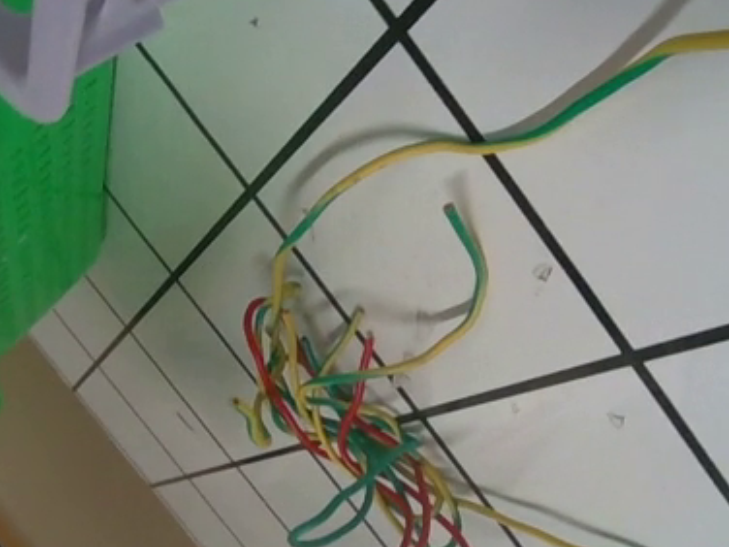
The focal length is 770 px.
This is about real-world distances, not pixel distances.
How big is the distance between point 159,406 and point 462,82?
0.353 meters

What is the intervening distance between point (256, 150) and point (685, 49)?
14.5 cm

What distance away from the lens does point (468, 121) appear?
0.622ft

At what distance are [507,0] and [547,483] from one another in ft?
0.501

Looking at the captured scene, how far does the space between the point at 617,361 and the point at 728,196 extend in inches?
2.29

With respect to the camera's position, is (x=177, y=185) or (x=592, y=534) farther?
(x=177, y=185)

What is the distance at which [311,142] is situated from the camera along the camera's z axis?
0.234 metres

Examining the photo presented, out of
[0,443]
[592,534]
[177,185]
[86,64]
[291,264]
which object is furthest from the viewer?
[0,443]

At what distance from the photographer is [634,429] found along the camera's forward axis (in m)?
0.208

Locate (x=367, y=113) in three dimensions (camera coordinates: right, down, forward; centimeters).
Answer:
(0.1, -4.3, 21.2)

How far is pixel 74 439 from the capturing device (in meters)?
0.668

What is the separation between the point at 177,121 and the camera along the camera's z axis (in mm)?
278

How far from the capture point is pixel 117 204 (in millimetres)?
352

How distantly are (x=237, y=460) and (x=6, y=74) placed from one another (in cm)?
32.2

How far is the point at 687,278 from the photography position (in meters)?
0.172

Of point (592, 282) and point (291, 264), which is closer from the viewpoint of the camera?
point (592, 282)

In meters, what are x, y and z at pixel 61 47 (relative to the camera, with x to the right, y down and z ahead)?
(-0.051, -0.038, 0.129)

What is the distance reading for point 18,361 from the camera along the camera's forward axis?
2.149 feet

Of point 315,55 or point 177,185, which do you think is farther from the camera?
point 177,185

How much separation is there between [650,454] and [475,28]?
0.401ft

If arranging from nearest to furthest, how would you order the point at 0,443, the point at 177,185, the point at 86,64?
the point at 86,64 < the point at 177,185 < the point at 0,443

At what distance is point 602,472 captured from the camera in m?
0.226

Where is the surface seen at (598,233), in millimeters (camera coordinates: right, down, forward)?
(55, -9, 182)
